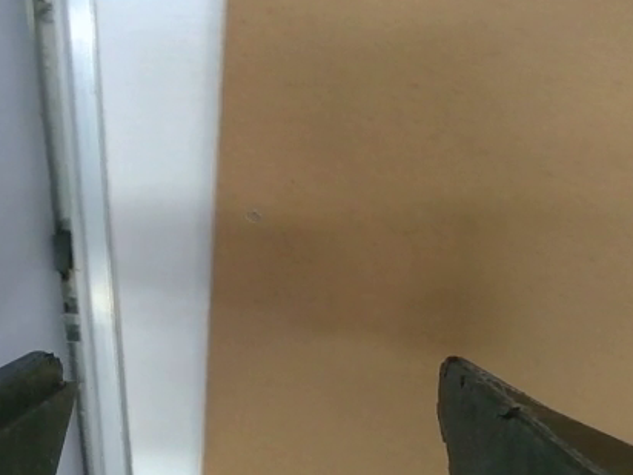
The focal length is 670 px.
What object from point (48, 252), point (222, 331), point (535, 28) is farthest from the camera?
point (48, 252)

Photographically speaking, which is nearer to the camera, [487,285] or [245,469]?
[487,285]

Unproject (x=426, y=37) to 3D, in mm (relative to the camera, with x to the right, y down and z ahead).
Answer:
(28, -51, 178)

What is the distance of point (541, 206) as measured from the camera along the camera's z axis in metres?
0.183

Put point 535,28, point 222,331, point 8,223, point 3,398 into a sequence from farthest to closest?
point 8,223, point 222,331, point 535,28, point 3,398

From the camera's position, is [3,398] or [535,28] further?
[535,28]

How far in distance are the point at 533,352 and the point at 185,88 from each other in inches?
4.92

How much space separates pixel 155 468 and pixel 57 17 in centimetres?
16.2

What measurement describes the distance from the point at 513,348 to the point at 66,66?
0.585ft

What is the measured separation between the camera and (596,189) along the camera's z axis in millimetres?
180

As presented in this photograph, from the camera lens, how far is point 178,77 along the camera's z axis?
0.190 meters

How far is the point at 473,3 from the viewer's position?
175mm

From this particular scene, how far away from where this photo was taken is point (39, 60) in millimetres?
241

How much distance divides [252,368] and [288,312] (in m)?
0.022

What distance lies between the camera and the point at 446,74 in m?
0.179

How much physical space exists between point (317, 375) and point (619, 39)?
12.2cm

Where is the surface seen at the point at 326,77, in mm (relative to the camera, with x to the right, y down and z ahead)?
(2, -43, 184)

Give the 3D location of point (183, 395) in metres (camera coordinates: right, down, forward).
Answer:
(-0.044, 0.052, 0.214)

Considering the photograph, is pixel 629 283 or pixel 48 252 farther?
pixel 48 252

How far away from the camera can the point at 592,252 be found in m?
0.184

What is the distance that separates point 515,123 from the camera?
0.590ft

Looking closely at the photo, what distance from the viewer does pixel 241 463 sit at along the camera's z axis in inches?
8.52

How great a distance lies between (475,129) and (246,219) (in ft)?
0.223
